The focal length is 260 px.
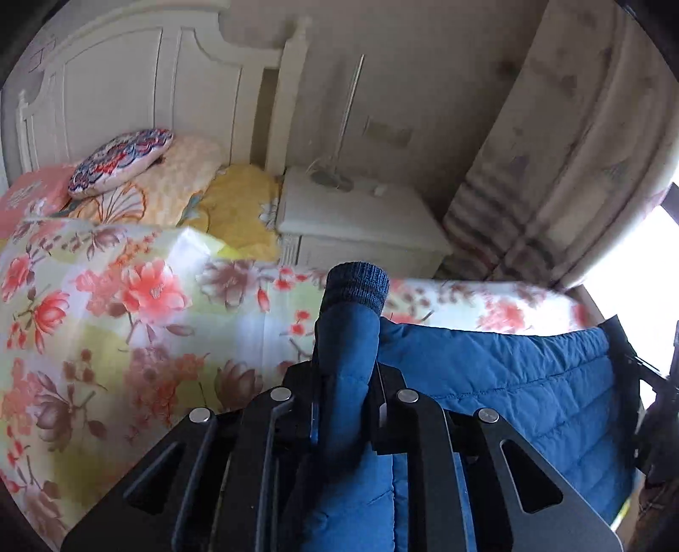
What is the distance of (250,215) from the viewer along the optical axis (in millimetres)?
642

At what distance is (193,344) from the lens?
22.8 centimetres

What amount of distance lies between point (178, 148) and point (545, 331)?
103.9 cm

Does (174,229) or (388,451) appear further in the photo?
(174,229)

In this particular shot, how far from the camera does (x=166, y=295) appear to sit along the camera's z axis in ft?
0.771

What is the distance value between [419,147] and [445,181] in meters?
0.200

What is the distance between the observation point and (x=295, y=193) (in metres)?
0.755

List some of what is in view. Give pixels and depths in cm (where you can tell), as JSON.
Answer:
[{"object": "white nightstand", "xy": [361, 221], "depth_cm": 72.6}, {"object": "dark knit cuff", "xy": [357, 289], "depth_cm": 11.3}, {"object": "blue puffer jacket", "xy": [531, 391]}, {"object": "white headboard", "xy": [127, 94]}, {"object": "bed", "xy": [106, 323]}]

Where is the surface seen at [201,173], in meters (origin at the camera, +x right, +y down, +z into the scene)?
(-0.401, -0.304, 0.630)

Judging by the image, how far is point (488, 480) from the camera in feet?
0.142

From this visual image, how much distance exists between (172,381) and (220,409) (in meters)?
0.054

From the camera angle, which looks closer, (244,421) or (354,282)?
(244,421)

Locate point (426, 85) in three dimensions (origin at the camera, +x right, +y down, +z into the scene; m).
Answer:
(0.304, -0.690, 0.706)

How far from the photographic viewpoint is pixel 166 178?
0.529 metres

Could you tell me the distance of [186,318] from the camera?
0.795 ft

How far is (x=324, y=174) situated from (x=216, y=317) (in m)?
0.736

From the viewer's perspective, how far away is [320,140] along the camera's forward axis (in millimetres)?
832

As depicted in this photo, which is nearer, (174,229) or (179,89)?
(174,229)
